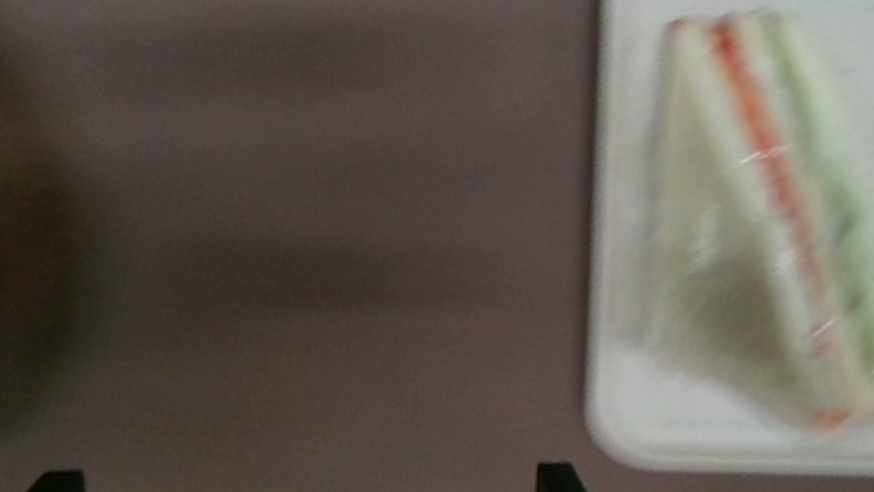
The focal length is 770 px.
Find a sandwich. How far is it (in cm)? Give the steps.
Location: (777, 217)
Opposite edges: (649, 256), (863, 192)
Apparent span = sqrt((863 - 649)^2 + (256 - 192)^2) = 223 px
Actual span: about 8.8 cm
Distance from the camera = focal length * actual span / apparent span = 770 * 8.8 / 223 = 30.4 cm
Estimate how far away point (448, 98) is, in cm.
31.6
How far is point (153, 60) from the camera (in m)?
0.324
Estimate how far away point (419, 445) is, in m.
0.378
